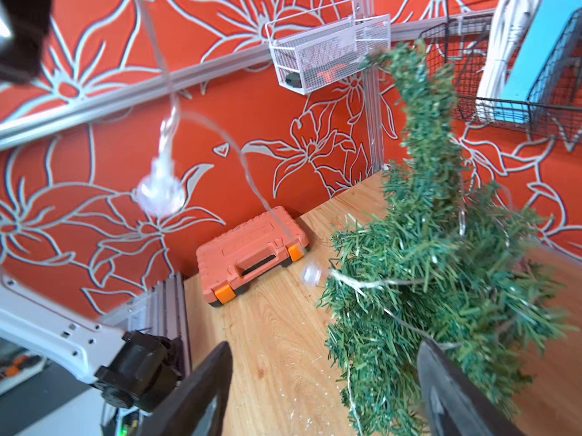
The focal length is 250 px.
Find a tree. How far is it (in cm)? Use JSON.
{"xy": [447, 283], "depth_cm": 17.1}
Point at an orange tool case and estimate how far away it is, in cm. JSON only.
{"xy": [237, 256], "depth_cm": 62.0}
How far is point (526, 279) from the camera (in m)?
0.164
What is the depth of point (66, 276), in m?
0.576
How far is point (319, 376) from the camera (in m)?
0.424
